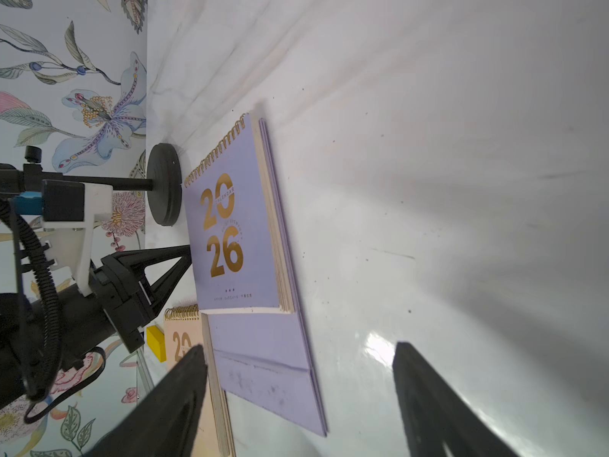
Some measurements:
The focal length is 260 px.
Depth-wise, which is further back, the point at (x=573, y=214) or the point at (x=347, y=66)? The point at (x=347, y=66)
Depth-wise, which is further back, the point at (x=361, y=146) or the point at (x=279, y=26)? The point at (x=279, y=26)
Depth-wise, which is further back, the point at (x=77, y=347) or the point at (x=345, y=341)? The point at (x=77, y=347)
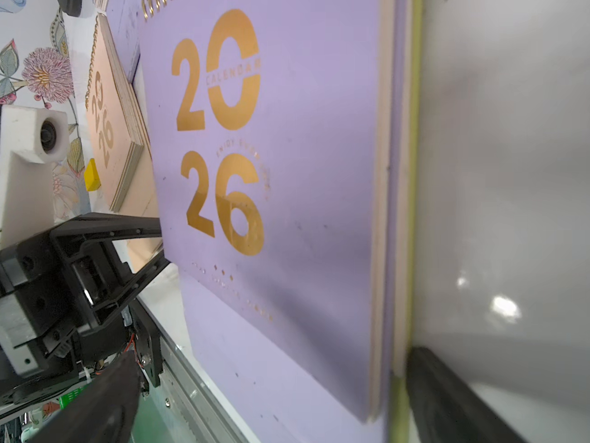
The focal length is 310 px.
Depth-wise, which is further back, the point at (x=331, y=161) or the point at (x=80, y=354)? The point at (x=80, y=354)
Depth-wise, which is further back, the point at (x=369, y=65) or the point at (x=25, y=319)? The point at (x=25, y=319)
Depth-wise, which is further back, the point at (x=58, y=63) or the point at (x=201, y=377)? The point at (x=58, y=63)
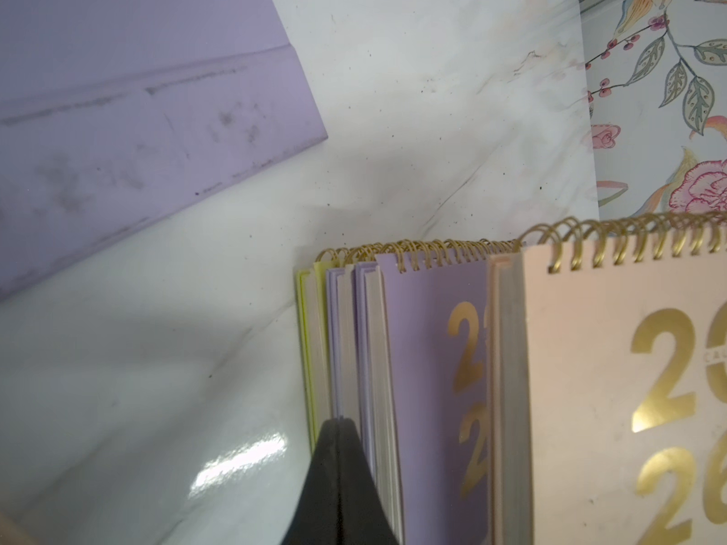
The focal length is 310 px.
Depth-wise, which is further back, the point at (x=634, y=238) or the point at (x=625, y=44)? The point at (x=625, y=44)
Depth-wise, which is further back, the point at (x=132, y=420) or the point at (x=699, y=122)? The point at (x=699, y=122)
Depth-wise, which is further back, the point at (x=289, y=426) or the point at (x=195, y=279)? The point at (x=289, y=426)
